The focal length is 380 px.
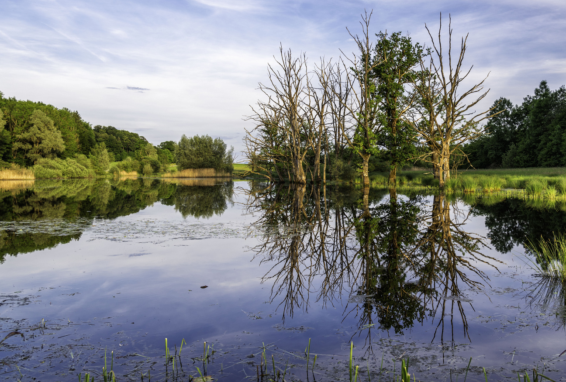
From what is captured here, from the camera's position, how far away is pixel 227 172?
65.6m

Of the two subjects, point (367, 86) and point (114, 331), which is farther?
point (367, 86)

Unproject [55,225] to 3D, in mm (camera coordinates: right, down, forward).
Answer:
(-7260, 1105, 12235)

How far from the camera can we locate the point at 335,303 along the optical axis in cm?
525

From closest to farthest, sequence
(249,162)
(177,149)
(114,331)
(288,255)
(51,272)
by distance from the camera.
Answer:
(114,331)
(51,272)
(288,255)
(249,162)
(177,149)

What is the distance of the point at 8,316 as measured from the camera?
4757 millimetres

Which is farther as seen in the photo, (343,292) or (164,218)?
(164,218)

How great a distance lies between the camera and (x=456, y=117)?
24.3 m

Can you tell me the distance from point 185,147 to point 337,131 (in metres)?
34.2

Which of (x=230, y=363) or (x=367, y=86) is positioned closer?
(x=230, y=363)

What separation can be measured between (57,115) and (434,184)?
6954cm

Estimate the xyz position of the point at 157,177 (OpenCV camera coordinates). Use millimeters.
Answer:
(-22819, -2507, 69992)

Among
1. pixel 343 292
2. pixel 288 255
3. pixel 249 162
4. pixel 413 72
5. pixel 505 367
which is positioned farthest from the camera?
pixel 249 162

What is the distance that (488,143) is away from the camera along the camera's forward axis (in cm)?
7045

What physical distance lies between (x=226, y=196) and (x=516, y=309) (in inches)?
873

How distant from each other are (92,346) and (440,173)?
24.6 meters

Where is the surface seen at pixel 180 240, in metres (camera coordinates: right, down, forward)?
(-2.73, 1.33, 10.21)

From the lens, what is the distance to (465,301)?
5.28 meters

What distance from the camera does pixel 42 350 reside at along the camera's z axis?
12.4 ft

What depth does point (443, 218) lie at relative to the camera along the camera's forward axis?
43.1ft

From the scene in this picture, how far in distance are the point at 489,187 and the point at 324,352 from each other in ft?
78.4

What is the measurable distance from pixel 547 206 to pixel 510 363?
592 inches

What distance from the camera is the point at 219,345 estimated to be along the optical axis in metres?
3.96
